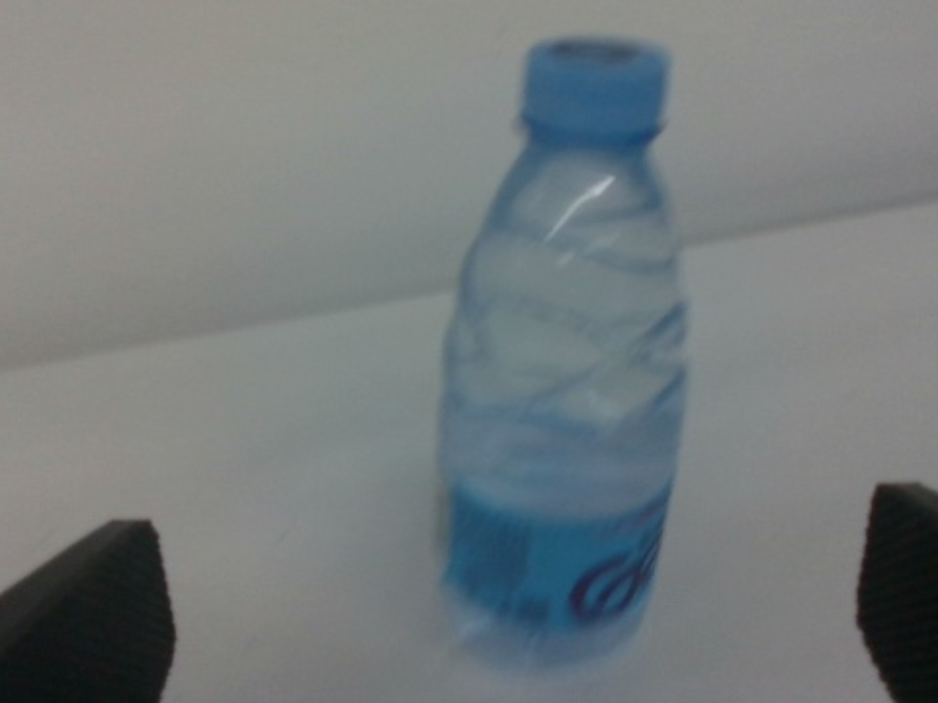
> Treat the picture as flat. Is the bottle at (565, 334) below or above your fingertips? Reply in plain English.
The bottle at (565, 334) appears above the fingertips in the picture.
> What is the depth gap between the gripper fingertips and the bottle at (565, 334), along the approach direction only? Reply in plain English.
The forward distance from the fingertips along the tool axis to the bottle at (565, 334) is 94 mm.
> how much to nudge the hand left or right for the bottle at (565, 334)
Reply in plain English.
The lateral offset of the bottle at (565, 334) from the gripper fingertips is 16 mm right.
